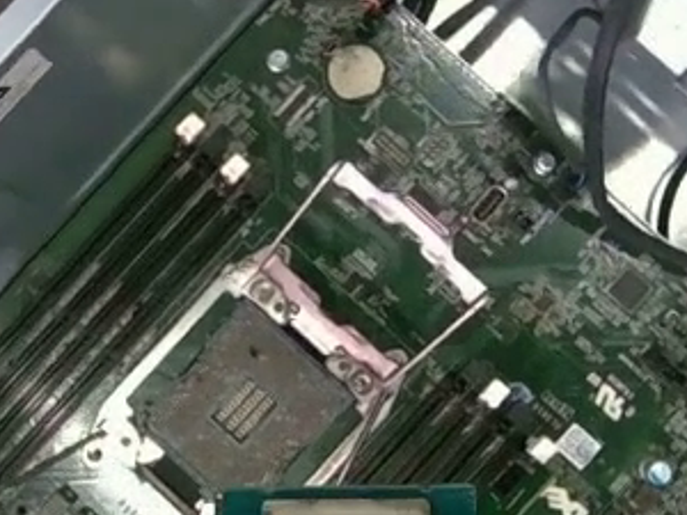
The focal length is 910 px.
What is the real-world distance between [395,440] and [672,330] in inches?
4.13

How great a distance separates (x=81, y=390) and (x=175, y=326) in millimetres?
40

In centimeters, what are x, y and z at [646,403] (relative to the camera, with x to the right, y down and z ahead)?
(10.6, 5.1, 32.3)

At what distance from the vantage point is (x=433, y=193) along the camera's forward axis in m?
0.32

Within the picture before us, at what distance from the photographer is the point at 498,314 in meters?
0.32

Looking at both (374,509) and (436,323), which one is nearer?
(374,509)

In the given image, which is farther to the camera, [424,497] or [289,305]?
[289,305]

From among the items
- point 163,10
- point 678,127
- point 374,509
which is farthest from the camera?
point 678,127

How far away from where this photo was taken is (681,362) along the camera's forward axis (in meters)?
0.32

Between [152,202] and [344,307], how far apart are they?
0.08 metres

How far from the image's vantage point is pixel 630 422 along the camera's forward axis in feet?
1.06

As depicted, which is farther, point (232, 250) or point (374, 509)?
point (232, 250)

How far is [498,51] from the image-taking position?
0.34m

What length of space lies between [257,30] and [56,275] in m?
0.11

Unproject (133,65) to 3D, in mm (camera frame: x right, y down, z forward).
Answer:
(-62, -57, 266)

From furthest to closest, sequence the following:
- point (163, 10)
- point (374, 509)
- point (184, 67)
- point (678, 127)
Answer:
point (678, 127), point (184, 67), point (163, 10), point (374, 509)

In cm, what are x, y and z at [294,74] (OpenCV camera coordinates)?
(-1.8, -6.5, 32.4)

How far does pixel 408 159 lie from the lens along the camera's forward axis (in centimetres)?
32.4

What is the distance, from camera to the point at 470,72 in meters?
0.33

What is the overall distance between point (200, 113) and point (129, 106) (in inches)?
1.37

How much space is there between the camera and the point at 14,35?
17.2 centimetres

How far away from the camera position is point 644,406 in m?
0.32

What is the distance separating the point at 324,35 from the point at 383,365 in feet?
0.39
